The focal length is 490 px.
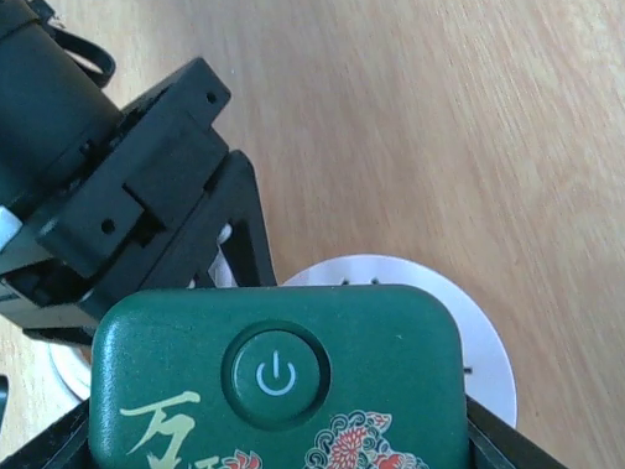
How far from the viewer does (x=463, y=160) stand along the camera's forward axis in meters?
0.223

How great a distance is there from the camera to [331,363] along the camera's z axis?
0.068 m

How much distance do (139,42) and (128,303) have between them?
242 millimetres

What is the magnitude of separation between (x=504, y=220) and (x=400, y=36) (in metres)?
0.104

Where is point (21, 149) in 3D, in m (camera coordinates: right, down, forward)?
(-0.067, -0.020, 0.108)

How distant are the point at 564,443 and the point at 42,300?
187 millimetres

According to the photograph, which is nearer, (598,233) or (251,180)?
(251,180)

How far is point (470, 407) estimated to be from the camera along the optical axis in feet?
0.255

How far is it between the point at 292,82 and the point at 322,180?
2.20 inches

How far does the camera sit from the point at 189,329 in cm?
6.9

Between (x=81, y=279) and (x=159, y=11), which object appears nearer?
(x=81, y=279)

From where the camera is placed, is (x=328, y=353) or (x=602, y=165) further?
(x=602, y=165)

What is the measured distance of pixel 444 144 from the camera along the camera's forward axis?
8.89 inches

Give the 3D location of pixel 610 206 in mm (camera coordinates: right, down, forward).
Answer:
(122, -12, 208)

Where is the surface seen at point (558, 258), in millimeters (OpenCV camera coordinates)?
(100, 10, 205)

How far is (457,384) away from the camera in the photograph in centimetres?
7.1

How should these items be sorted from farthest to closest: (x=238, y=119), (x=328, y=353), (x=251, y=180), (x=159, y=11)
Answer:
(x=159, y=11), (x=238, y=119), (x=251, y=180), (x=328, y=353)

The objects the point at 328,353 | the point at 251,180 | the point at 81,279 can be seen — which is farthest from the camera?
the point at 251,180

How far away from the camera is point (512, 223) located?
0.695ft

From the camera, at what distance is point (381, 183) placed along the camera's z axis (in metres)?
0.225

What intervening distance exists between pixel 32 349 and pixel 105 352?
198 mm

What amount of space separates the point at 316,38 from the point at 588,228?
0.507 ft

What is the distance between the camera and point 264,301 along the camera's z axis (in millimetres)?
70
